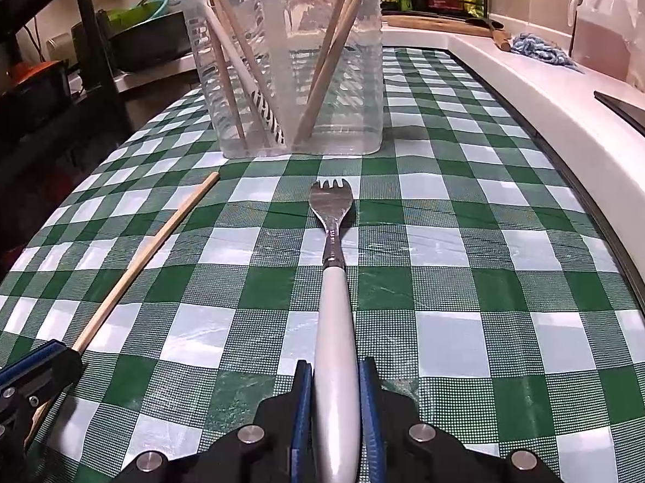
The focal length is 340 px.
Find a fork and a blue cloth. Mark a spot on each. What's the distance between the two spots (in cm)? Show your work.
Fork: at (332, 216), depth ≈ 18.5 cm
Blue cloth: at (542, 50), depth ≈ 35.5 cm
Gap in the image plane ≈ 48.1 cm
Depth gap = 35.5 − 18.5 = 17.0 cm
Distance = √(gap in the image plane² + depth gap²) = √(48.1² + 17.0²) = 51.0 cm
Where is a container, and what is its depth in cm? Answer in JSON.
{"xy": [291, 58], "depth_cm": 19.6}
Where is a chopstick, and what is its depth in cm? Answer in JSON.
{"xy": [143, 260], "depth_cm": 18.7}
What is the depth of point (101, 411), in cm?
12.2
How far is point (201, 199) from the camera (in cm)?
22.5
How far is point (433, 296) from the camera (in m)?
0.152
